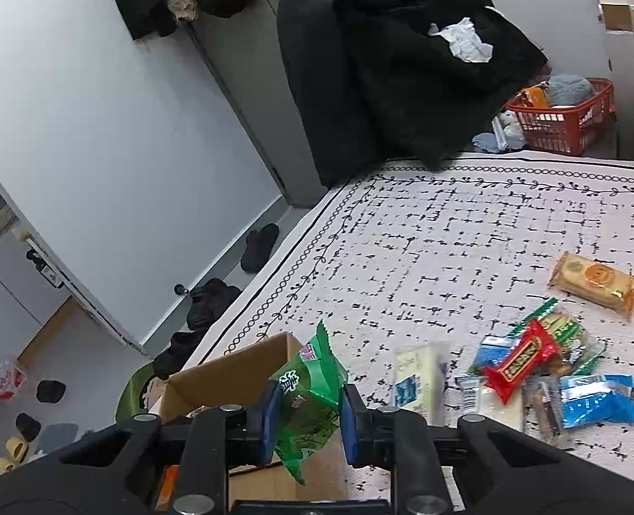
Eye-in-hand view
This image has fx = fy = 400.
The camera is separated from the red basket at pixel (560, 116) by 45.7 centimeters.
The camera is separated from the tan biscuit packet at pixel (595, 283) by 28.9 centimeters.
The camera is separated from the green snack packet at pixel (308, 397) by 13.2 centimeters.
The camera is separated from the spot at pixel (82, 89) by 108.7 centimeters.
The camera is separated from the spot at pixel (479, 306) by 36.9 centimeters.
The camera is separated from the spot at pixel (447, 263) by 43.4 centimeters.
